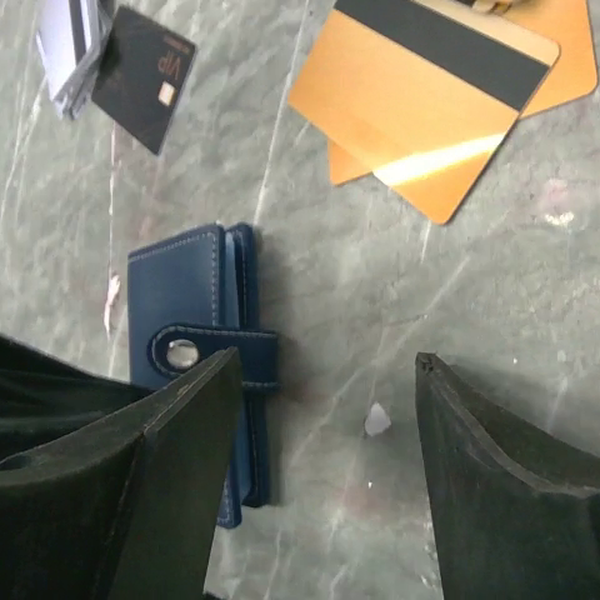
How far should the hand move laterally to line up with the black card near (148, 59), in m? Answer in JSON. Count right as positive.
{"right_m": -0.094}

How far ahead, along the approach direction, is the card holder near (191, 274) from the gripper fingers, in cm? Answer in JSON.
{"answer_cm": 5.2}

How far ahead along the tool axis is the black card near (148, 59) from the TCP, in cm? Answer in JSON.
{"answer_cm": 18.1}

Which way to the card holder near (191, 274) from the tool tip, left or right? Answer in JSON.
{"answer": "left"}

